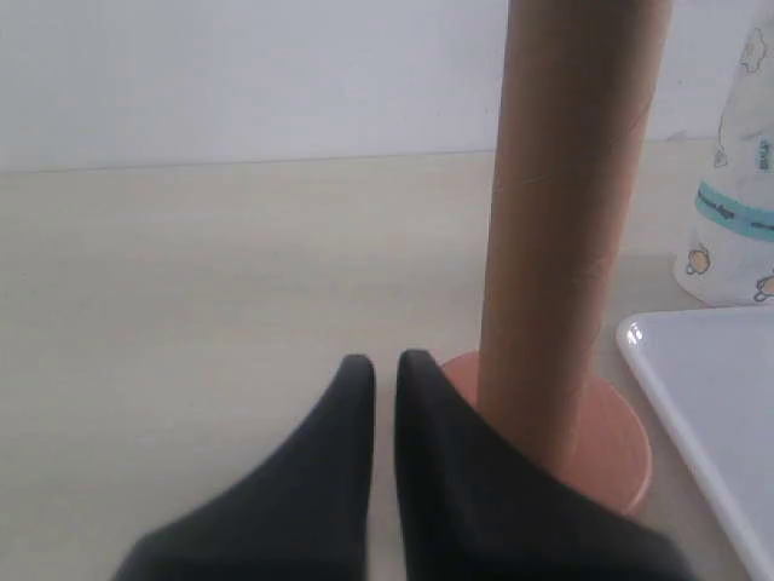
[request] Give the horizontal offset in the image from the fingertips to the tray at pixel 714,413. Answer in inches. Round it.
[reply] 7 inches to the right
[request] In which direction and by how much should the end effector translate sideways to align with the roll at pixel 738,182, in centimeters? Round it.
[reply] 23 centimeters to the right
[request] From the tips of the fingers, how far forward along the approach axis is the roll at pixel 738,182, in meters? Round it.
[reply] about 0.28 meters
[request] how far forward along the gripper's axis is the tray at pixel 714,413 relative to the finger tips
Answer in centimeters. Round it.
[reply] about 19 centimeters
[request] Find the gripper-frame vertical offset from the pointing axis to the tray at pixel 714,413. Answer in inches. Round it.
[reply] 5 inches down
